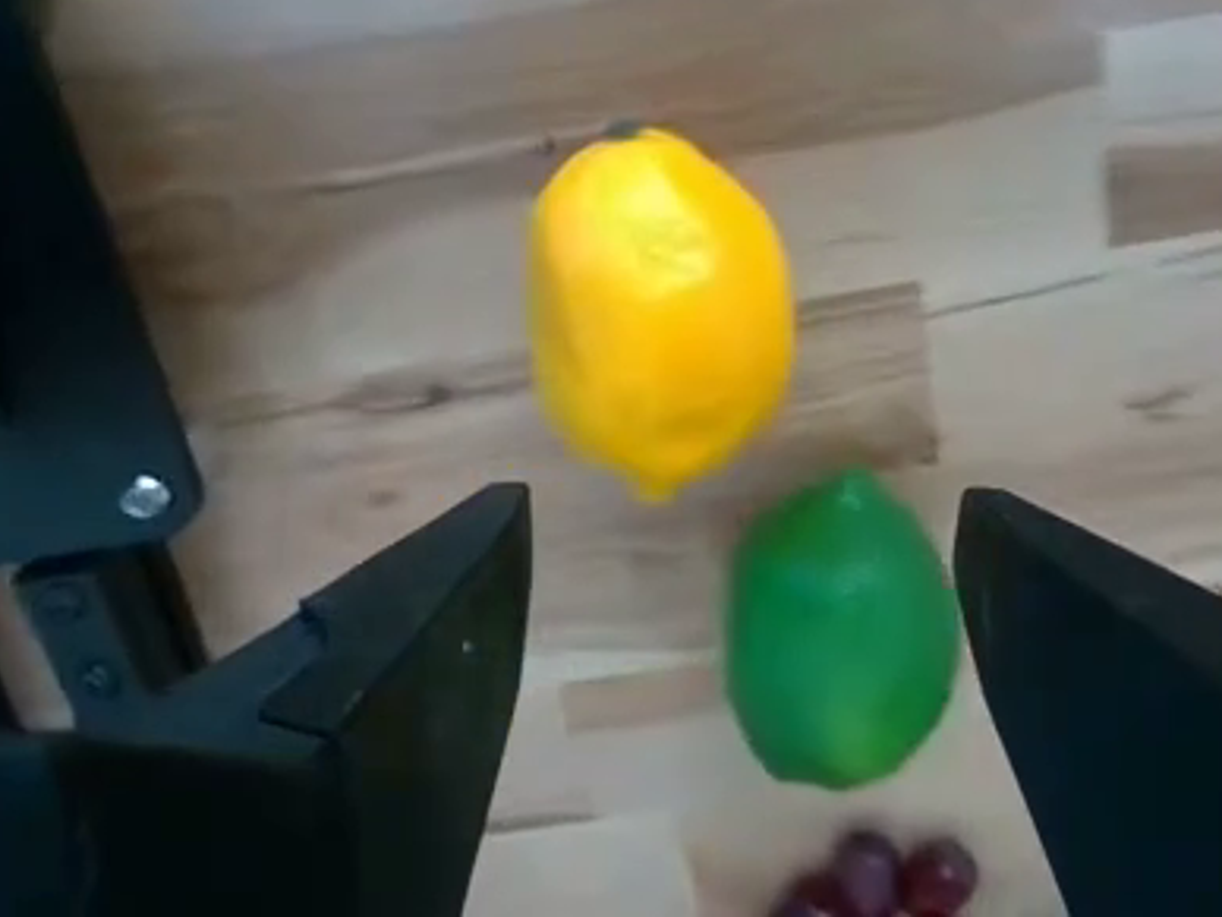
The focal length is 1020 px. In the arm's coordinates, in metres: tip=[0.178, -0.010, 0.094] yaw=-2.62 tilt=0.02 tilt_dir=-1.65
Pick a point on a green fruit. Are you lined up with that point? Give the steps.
Green fruit: pixel (842, 612)
Going straight down, the gripper lands at: (727, 331)
Error right in the picture ≈ 0.024 m
Error up in the picture ≈ -0.059 m
Picture right, in the arm's axes = (cos(yaw), sin(yaw)) = (cos(-2.62), sin(-2.62)) = (-0.867, -0.498)
Picture up, in the arm's axes = (-sin(yaw), cos(yaw)) = (0.498, -0.867)
Move = error right × picture right + error up × picture up = 0.024 × (-0.867, -0.498) + (-0.059) × (0.498, -0.867) = (-0.050, 0.039) m
New position = tip + move = (0.178, -0.010) + (-0.050, 0.039) = (0.128, 0.029) m
Length of the move = √((-0.050)² + 0.039²) = 0.063 m
Lined up (within 0.02 m)? 0.063 ≥ 0.02, so no
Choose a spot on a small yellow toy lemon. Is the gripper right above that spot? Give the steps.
Small yellow toy lemon: pixel (659, 275)
Going straight down, the gripper lands at: (727, 331)
Error right in the picture ≈ -0.012 m
Error up in the picture ≈ 0.011 m
Picture right, in the arm's axes = (cos(yaw), sin(yaw)) = (cos(-2.62), sin(-2.62)) = (-0.867, -0.498)
Picture up, in the arm's axes = (-sin(yaw), cos(yaw)) = (0.498, -0.867)
Move = error right × picture right + error up × picture up = -0.012 × (-0.867, -0.498) + 0.011 × (0.498, -0.867) = (0.016, -0.004) m
New position = tip + move = (0.178, -0.010) + (0.016, -0.004) = (0.194, -0.014) m
Length of the move = √(0.016² + (-0.004)²) = 0.016 m
Lined up (within 0.02 m)? 0.016 < 0.02, so yes
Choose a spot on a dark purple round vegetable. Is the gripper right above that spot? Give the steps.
Dark purple round vegetable: pixel (940, 871)
Going straight down, the gripper lands at: (727, 331)
Error right in the picture ≈ 0.059 m
Error up in the picture ≈ -0.156 m
Picture right, in the arm's axes = (cos(yaw), sin(yaw)) = (cos(-2.62), sin(-2.62)) = (-0.867, -0.498)
Picture up, in the arm's axes = (-sin(yaw), cos(yaw)) = (0.498, -0.867)
Move = error right × picture right + error up × picture up = 0.059 × (-0.867, -0.498) + (-0.156) × (0.498, -0.867) = (-0.129, 0.106) m
New position = tip + move = (0.178, -0.010) + (-0.129, 0.106) = (0.049, 0.096) m
Length of the move = √((-0.129)² + 0.106²) = 0.167 m
Lined up (within 0.02 m)? 0.167 ≥ 0.02, so no
